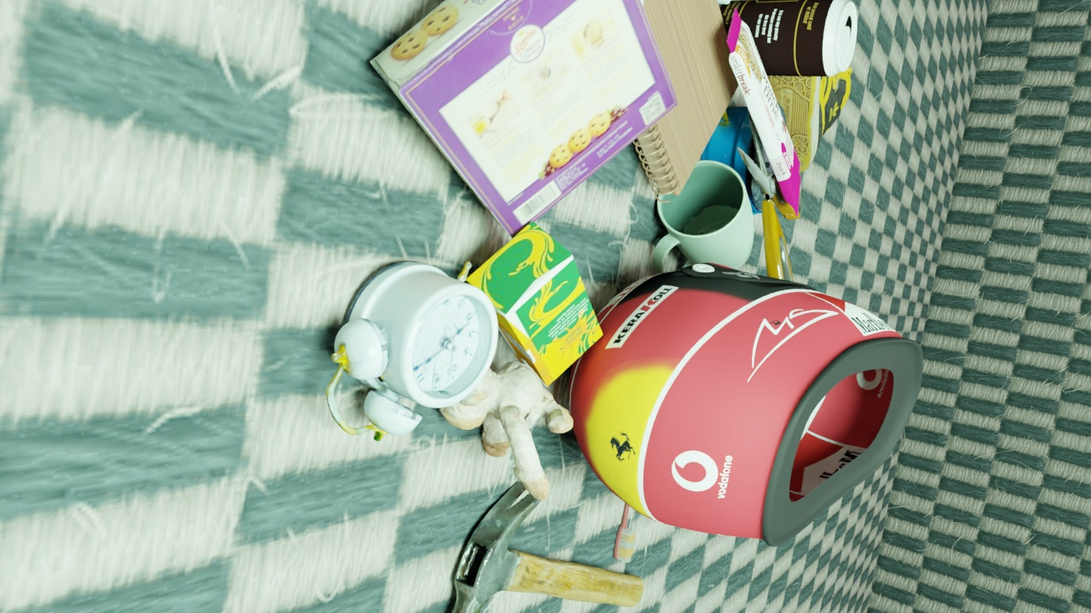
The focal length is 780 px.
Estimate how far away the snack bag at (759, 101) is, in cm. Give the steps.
Endpoints: (731, 19), (799, 199)
Real size ≈ 18.4 cm
Size in the image = √((799 - 731)² + (199 - 19)²) = 192 px
Distance = focal length × real size / size in the image = 780 × 18.4 / 192 = 74.7 cm
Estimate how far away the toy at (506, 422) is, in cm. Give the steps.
Endpoints: (440, 408), (545, 499)
Real size ≈ 9.4 cm
Size in the image = √((545 - 440)² + (499 - 408)²) = 139 px
Distance = focal length × real size / size in the image = 780 × 9.4 / 139 = 52.7 cm
